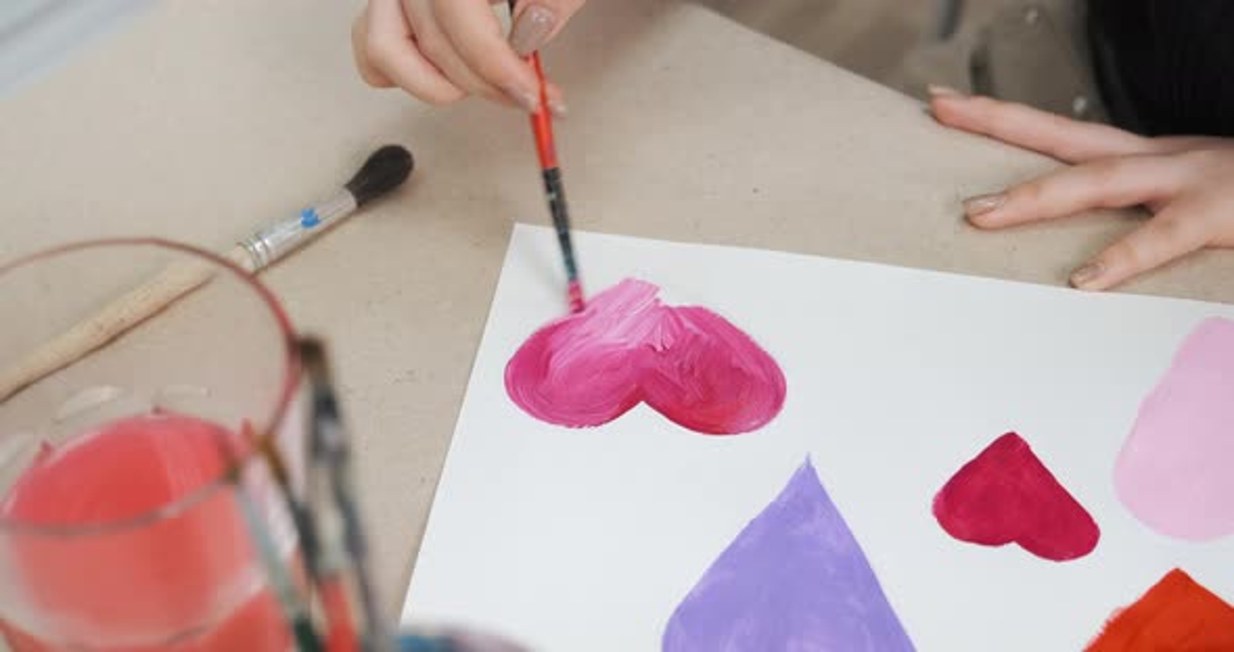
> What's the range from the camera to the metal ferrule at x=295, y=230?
0.526 m.
